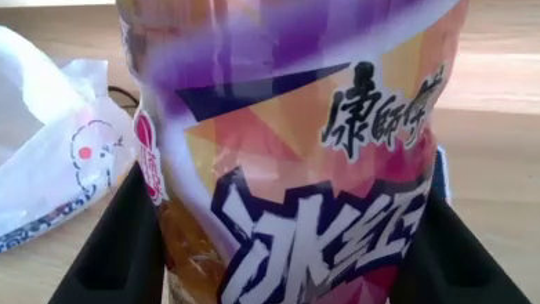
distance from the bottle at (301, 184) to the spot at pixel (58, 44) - 79.0 centimetres
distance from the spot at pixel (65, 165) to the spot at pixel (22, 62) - 17.4 centimetres
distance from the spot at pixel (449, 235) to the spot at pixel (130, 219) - 6.7 centimetres
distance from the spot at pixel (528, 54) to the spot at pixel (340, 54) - 59.7 centimetres
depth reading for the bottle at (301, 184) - 7.2 centimetres
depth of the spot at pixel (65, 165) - 40.9 centimetres
